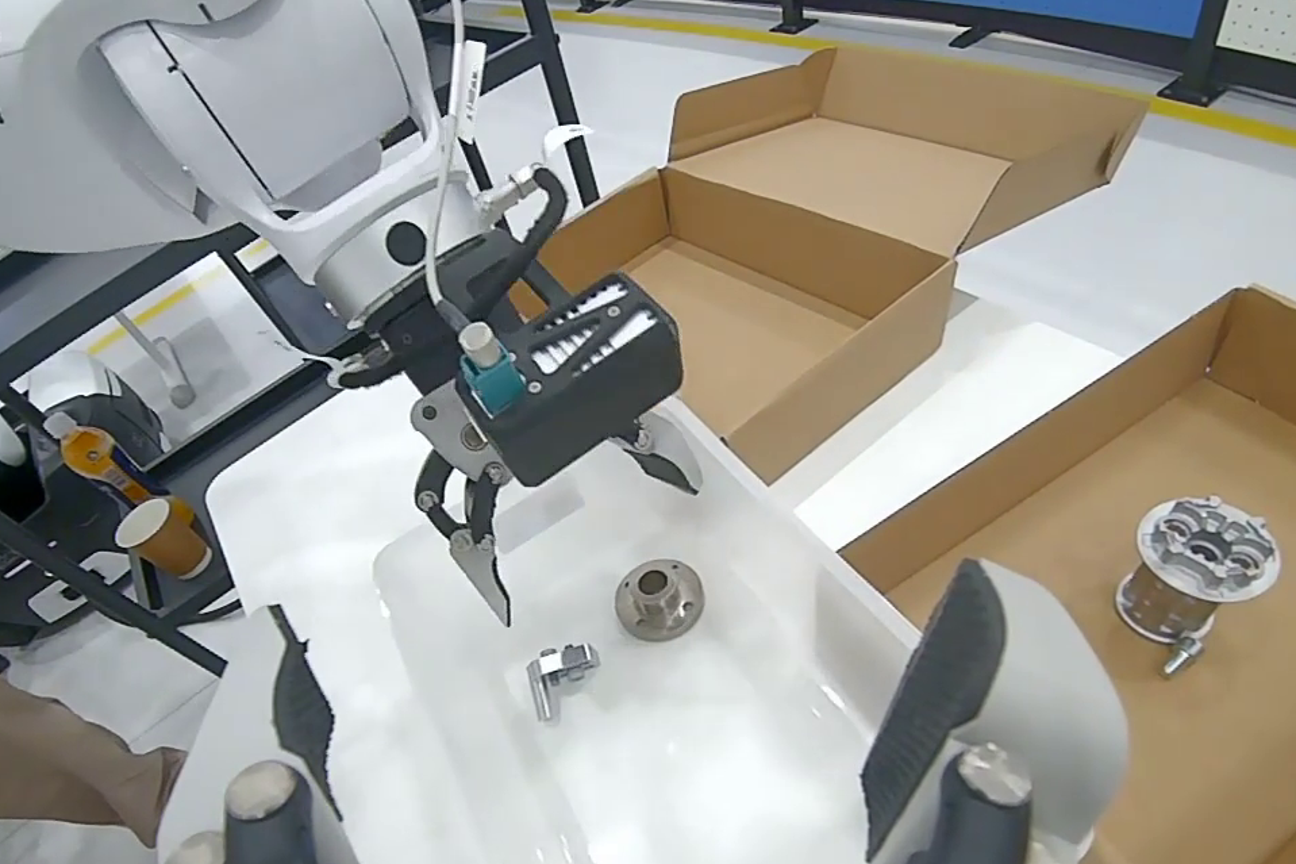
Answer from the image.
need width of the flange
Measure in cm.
5.5 cm
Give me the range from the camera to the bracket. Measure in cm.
37.7 cm
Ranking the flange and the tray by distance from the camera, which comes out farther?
the flange
